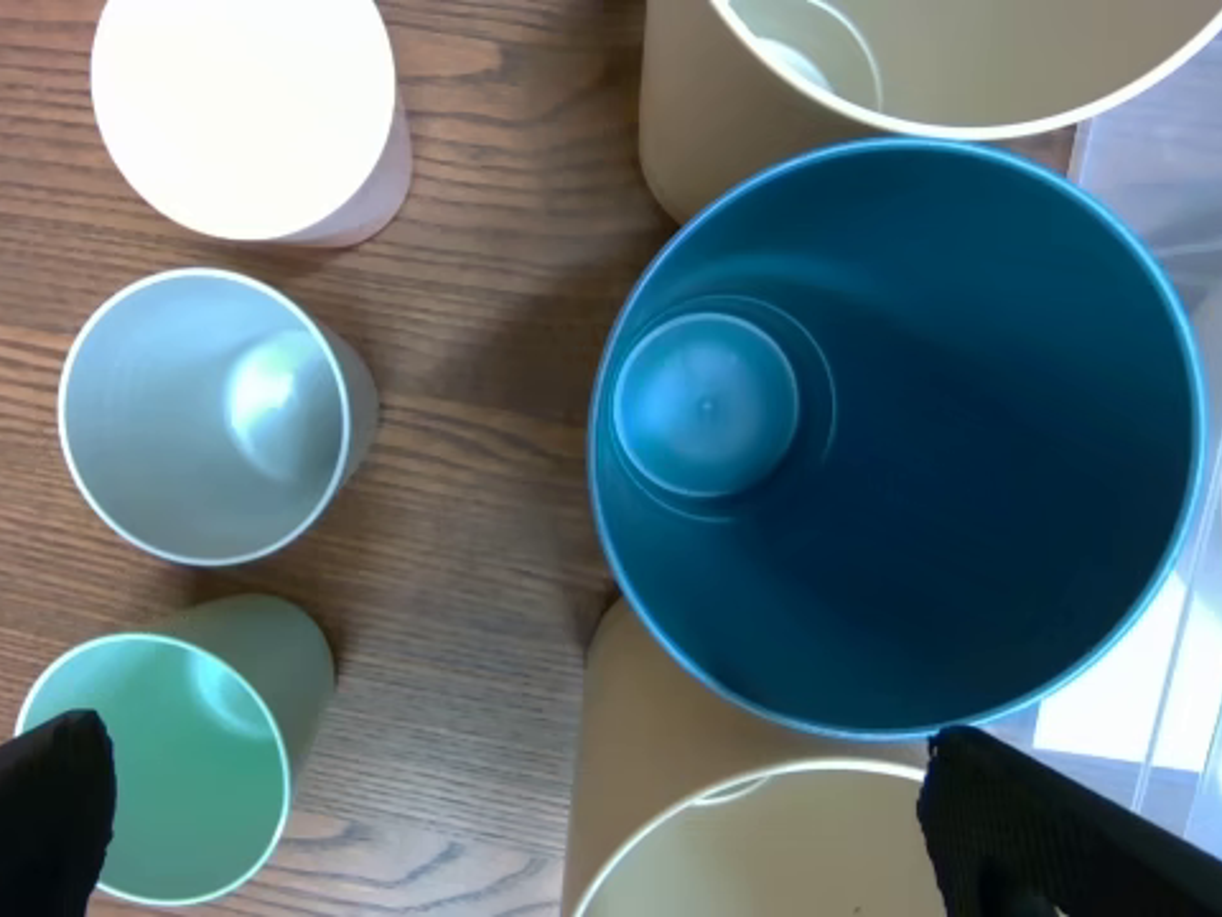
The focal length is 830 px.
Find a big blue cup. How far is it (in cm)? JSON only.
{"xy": [897, 416], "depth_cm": 21.6}
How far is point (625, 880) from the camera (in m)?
0.219
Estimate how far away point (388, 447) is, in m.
0.295
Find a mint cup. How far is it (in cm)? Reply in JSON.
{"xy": [207, 689], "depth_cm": 30.4}
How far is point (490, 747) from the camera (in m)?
0.303
